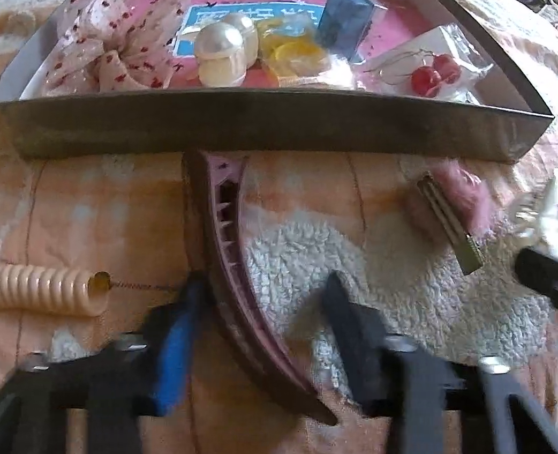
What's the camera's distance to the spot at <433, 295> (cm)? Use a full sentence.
The depth of the spot at <433, 295> is 13.0 cm.
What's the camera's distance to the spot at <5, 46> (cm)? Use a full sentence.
The depth of the spot at <5, 46> is 17.5 cm.
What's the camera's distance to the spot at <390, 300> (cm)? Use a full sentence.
The depth of the spot at <390, 300> is 12.7 cm.
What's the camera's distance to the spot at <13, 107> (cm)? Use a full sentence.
The depth of the spot at <13, 107> is 10.1 cm.
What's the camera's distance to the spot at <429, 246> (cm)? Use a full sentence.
The depth of the spot at <429, 246> is 14.0 cm.
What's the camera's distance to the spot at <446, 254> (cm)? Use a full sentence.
The depth of the spot at <446, 254> is 14.0 cm.
